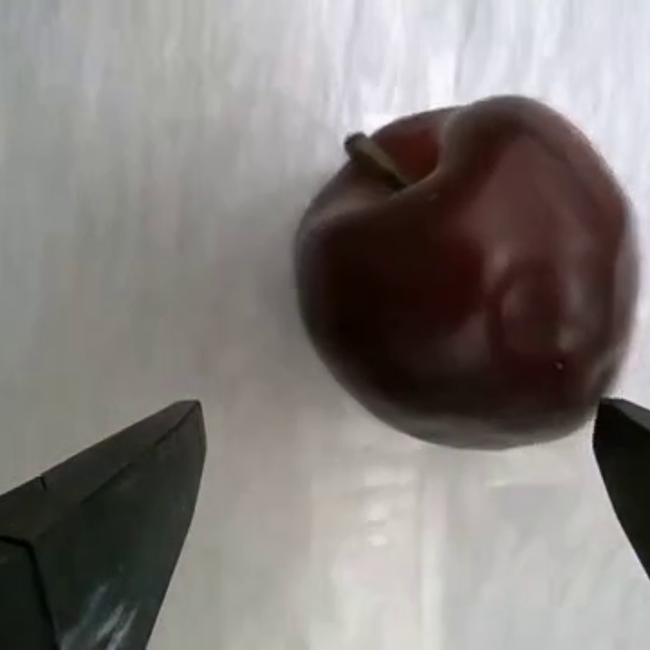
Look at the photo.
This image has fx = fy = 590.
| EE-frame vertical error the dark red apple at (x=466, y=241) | up: 3.4 cm |
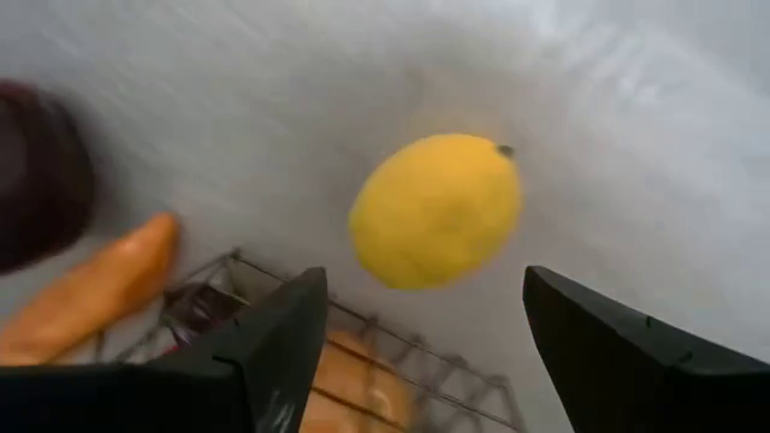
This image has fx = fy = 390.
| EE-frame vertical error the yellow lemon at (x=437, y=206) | up: 1.3 cm |
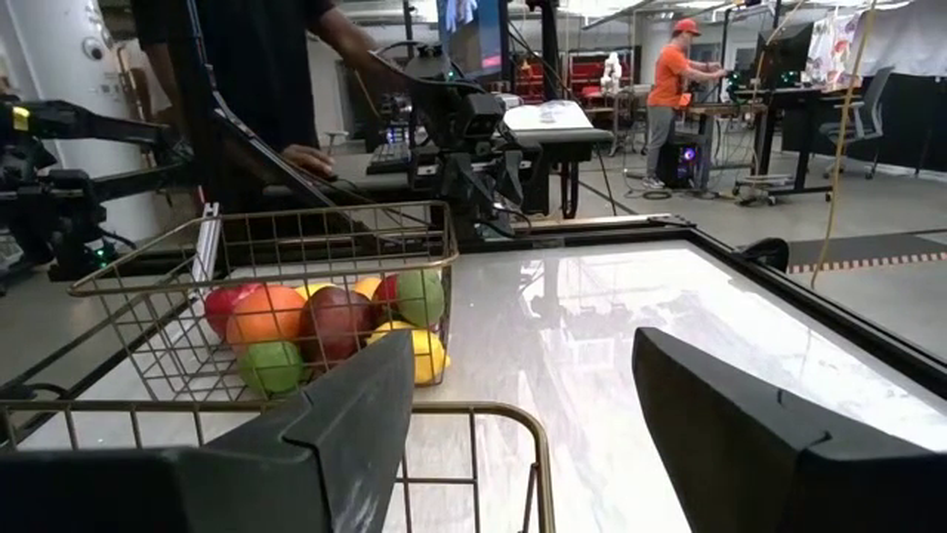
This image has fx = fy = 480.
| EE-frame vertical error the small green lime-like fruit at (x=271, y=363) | down: 15.7 cm |
